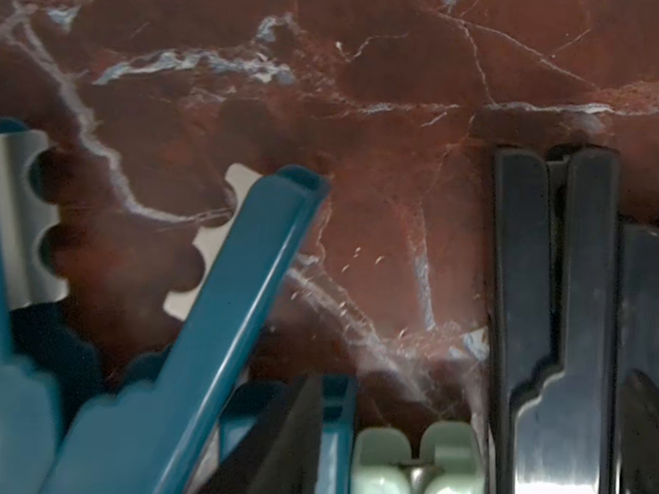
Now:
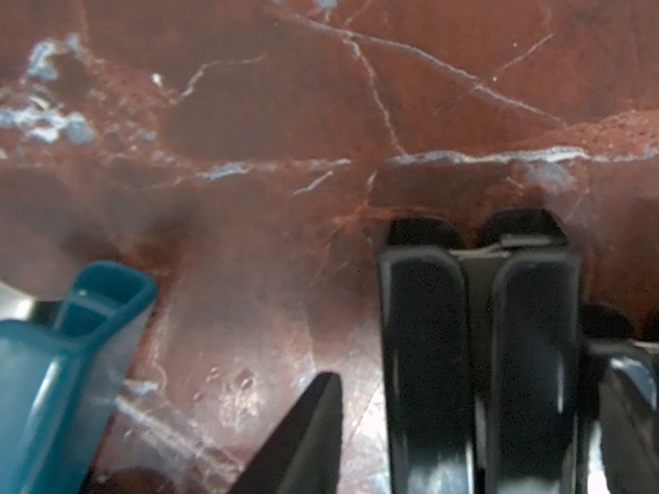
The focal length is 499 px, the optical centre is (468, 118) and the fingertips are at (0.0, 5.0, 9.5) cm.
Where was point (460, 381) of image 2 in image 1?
[543, 240]
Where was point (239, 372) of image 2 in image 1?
[375, 252]
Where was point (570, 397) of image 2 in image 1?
[614, 253]
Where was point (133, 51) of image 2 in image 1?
[325, 26]
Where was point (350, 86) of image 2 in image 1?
[461, 56]
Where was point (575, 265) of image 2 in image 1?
[616, 165]
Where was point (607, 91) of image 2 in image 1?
[625, 68]
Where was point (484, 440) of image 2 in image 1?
[558, 282]
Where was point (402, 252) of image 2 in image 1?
[509, 150]
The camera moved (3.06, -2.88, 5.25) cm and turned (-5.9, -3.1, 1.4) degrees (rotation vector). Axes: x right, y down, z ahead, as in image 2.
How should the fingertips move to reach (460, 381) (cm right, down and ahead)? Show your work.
In image 1: (543, 240)
Lens distortion: small
Without the rotation = (543, 240) rotated by (5.9, 3.1, -1.4) degrees = (571, 185)
Parallax in y = 185 - 381 = -196 px
Pixels from centre = 185 - 118 = 67 px
Depth = (focal length * move down - pixels from centre * move ahead) / parallax = (499 * (-2.88) - 67 * 5.25) / (-196) = (-1437.12 - 351.75) / (-196) = -1788.87 / (-196) = 9.1 cm
Right of the camera ≈ -0.1 cm
Down from the camera ≈ 4.5 cm
Offset = (right, down, depth) - fingertips = (-0.1, 4.5, 9.1) - (0.0, 5.0, 9.5) = (-0.1, -0.5, -0.4) cm
Between the fingers? yes
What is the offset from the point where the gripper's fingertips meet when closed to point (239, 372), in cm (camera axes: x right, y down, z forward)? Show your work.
In image 1: (375, 252)
Lens distortion: small
Without the rotation = (375, 252) rotated by (5.9, 3.1, -1.4) degrees = (407, 199)
Parallax in y = 199 - 372 = -173 px
Pixels from centre = 199 - 118 = 81 px
Depth = (focal length * move down - pixels from centre * move ahead) / parallax = (499 * (-2.88) - 81 * 5.25) / (-173) = (-1437.12 - 425.25) / (-173) = -1862.37 / (-173) = 10.8 cm
Right of the camera ≈ -5.0 cm
Down from the camera ≈ 5.2 cm
Offset = (right, down, depth) - fingertips = (-5.0, 5.2, 10.8) - (0.0, 5.0, 9.5) = (-5.0, 0.2, 1.3) cm
Between the fingers? maybe
